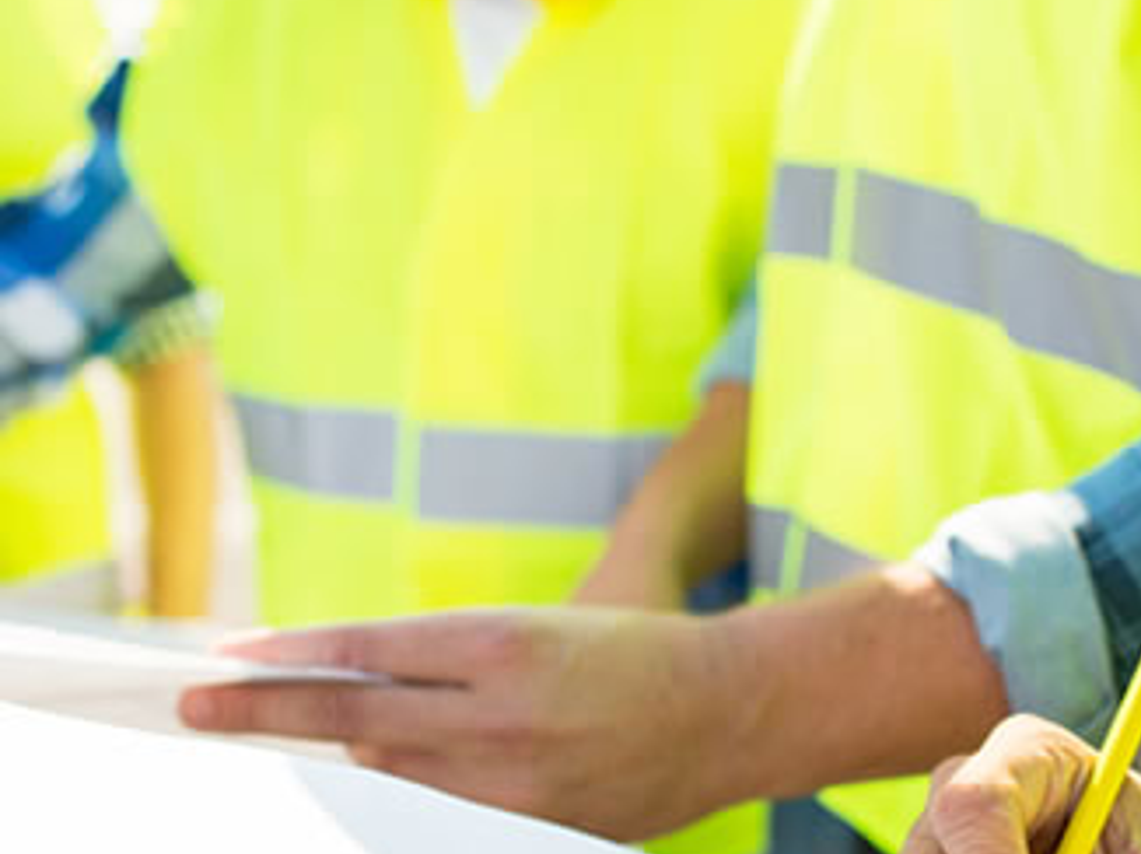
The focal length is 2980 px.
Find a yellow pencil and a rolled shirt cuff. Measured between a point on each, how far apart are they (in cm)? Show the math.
Yellow pencil: at (1086, 824), depth ~ 79.5 cm
Rolled shirt cuff: at (1030, 603), depth ~ 92.6 cm
Gap across the image ~ 6.3 cm
Depth gap = 92.6 - 79.5 = 13.1 cm
Straight-line distance = sqrt(gap across the image**2 + depth gap**2) = sqrt(6.3**2 + 13.1**2) = 14.5 cm
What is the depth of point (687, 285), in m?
1.224
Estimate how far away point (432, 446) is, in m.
1.230
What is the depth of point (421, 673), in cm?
95.5
